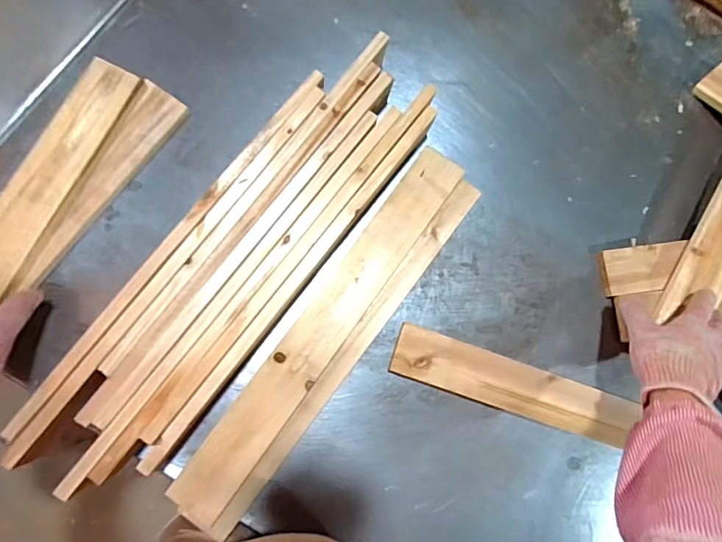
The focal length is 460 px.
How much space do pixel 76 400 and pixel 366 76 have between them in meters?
0.461

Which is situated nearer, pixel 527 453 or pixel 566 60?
pixel 527 453

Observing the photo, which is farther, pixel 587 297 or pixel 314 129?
pixel 587 297

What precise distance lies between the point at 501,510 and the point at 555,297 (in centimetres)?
26.5

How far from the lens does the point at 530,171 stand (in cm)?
60.9

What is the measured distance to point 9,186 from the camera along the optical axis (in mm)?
500

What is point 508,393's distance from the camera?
0.547 m

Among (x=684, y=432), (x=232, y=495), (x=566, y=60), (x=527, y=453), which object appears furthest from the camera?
(x=566, y=60)

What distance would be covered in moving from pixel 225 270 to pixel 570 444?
1.482 ft

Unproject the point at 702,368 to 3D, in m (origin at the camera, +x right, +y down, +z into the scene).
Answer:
(0.345, 0.098, 0.455)

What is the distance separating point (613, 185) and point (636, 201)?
3.7cm

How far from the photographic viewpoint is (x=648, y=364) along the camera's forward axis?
0.466 meters

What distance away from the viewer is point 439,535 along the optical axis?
0.530 metres

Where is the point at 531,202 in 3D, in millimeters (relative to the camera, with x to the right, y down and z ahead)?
(226, -91, 601)

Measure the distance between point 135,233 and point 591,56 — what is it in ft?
2.134

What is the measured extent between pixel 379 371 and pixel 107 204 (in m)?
0.369

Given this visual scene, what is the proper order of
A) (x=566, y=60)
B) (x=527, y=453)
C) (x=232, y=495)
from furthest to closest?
(x=566, y=60), (x=527, y=453), (x=232, y=495)

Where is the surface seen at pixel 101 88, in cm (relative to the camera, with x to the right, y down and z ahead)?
(-28.7, -20.3, 52.4)

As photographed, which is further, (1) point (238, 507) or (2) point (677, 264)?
(2) point (677, 264)

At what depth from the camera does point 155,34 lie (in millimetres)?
562

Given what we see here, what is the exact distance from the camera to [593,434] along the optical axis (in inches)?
21.56

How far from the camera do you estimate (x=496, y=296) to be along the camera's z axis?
0.573 metres

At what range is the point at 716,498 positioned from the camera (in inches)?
13.19
